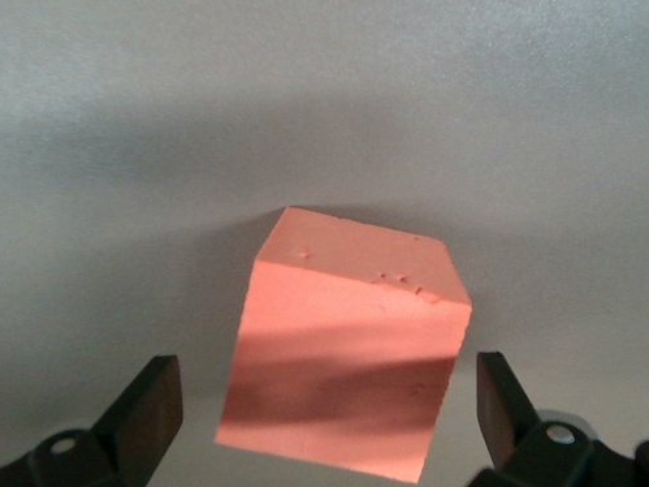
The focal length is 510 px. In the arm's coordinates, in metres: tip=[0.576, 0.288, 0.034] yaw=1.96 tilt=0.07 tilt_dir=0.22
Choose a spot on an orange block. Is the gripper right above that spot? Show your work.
Orange block: pixel (347, 363)
Spot straight below the gripper: (330, 360)
Error right in the picture ≈ 0.007 m
Error up in the picture ≈ 0.011 m
Picture right, in the arm's axes = (cos(yaw), sin(yaw)) = (cos(1.96), sin(1.96)) = (-0.379, 0.925)
Picture up, in the arm's axes = (-sin(yaw), cos(yaw)) = (-0.925, -0.379)
Move = error right * picture right + error up * picture up = 0.007 * (-0.379, 0.925) + 0.011 * (-0.925, -0.379) = (-0.013, 0.002) m
Goal = tip + move = (0.576, 0.288) + (-0.013, 0.002) = (0.563, 0.290) m
Length of the move = sqrt((-0.013)^2 + 0.002^2) = 0.013 m
Lined up (within 0.02 m)? 0.013 < 0.02, so yes
